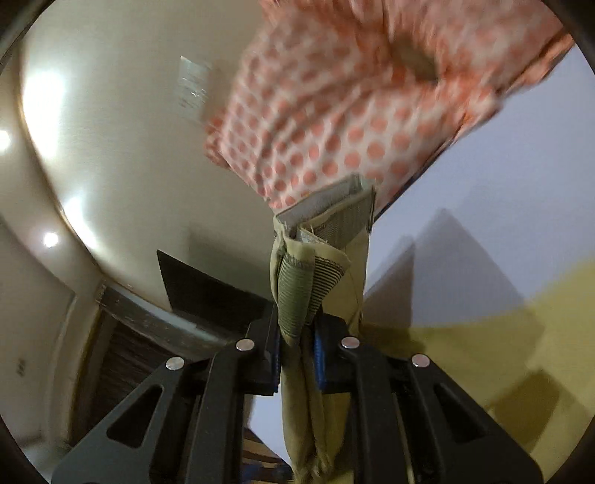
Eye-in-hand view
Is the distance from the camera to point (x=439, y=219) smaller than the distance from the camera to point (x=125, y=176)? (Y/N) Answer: Y
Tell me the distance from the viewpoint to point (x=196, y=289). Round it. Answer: 101 cm from the camera.
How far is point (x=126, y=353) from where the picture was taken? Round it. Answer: Roughly 258 cm.
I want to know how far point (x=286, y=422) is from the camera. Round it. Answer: 10 cm or so.
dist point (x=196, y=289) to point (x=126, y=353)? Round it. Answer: They're about 314 cm apart.
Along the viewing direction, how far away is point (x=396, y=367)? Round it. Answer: It's 7 cm away.
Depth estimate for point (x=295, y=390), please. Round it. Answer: Depth: 10 cm.
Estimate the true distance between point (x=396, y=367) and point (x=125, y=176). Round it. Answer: Somewhere around 105 cm.
